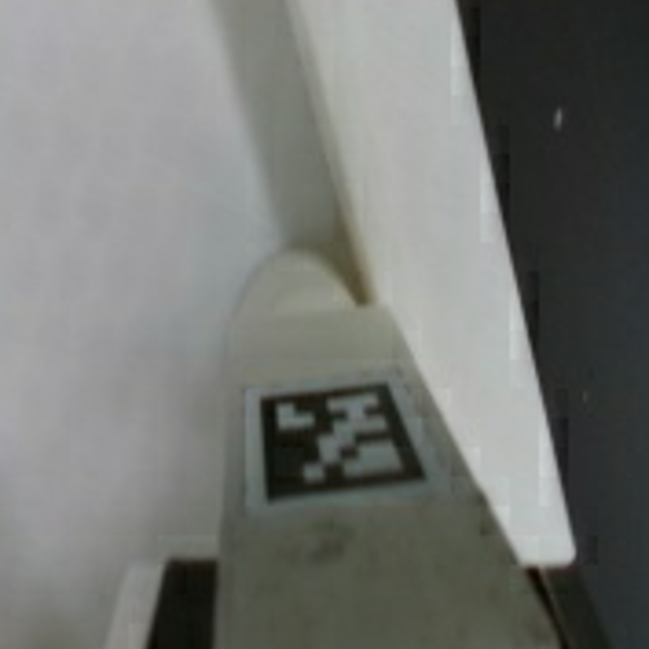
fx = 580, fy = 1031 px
farther item, pixel [606, 306] vs pixel [273, 53]:
pixel [606, 306]
estimated depth of pixel [159, 221] (centimeters):
13.3
3D distance between pixel [122, 460] and pixel [606, 306] (centimeters):
12.6
farther object (pixel [368, 240] | pixel [309, 97]):
pixel [309, 97]
